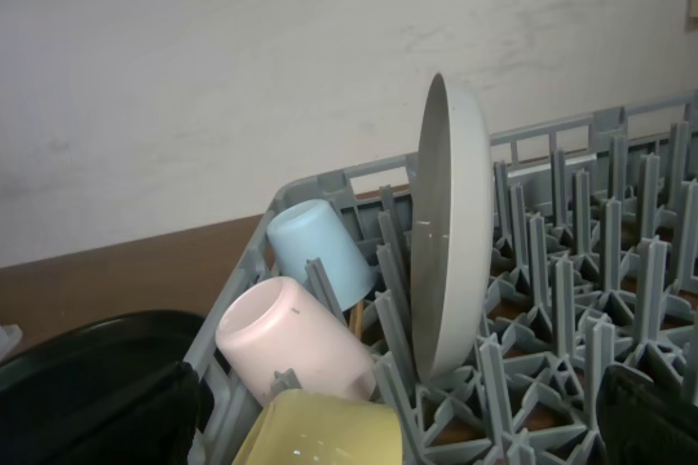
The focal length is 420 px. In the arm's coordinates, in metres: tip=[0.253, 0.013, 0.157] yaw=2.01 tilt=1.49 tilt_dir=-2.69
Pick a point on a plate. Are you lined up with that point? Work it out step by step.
Plate: at (453, 231)
Spot straight below the gripper: below the image
Error right in the image: about 0.021 m
Error up in the image: about 0.082 m
Image right, in the arm's axes = (cos(yaw), sin(yaw)) = (cos(2.01), sin(2.01)) = (-0.425, 0.905)
Image up, in the arm's axes = (-sin(yaw), cos(yaw)) = (-0.905, -0.425)
Move = error right * image right + error up * image up = 0.021 * (-0.425, 0.905) + 0.082 * (-0.905, -0.425) = (-0.083, -0.016) m
Target = tip + move = (0.253, 0.013) + (-0.083, -0.016) = (0.170, -0.003) m
Length of the move = sqrt((-0.083)^2 + (-0.016)^2) = 0.085 m
Lined up (within 0.02 m)? 0.085 >= 0.02, so no
